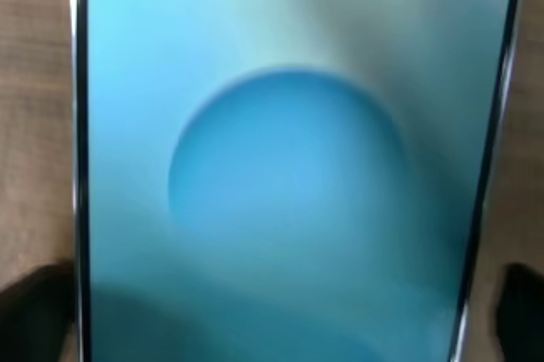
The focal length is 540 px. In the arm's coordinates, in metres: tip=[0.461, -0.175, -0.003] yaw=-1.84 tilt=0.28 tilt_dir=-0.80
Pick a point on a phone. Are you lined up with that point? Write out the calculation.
Phone: pixel (294, 24)
Going straight down, the gripper lands at: (281, 293)
Error right in the image: about 0.001 m
Error up in the image: about 0.047 m
Image right, in the arm's axes = (cos(yaw), sin(yaw)) = (cos(-1.84), sin(-1.84)) = (-0.266, -0.964)
Image up, in the arm's axes = (-sin(yaw), cos(yaw)) = (0.964, -0.266)
Move = error right * image right + error up * image up = 0.001 * (-0.266, -0.964) + 0.047 * (0.964, -0.266) = (0.045, -0.013) m
New position = tip + move = (0.461, -0.175) + (0.045, -0.013) = (0.506, -0.188) m
Length of the move = sqrt(0.045^2 + (-0.013)^2) = 0.047 m
Lined up (within 0.02 m)? 0.047 >= 0.02, so no
